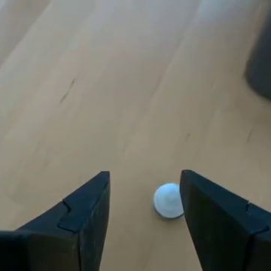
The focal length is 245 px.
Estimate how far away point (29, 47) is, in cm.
23.1
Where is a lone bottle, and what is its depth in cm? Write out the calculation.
Location: (169, 201)
Edges: (164, 183), (170, 218)
Span in pixels = √((170 − 164)² + (218 − 183)²) = 36 px
Actual span ≈ 2.2 cm
Distance from the camera = focal length × actual span ÷ span in pixels = 245 × 2.2 ÷ 36 = 15.0 cm
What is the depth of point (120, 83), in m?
0.204
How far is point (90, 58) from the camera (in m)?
0.219
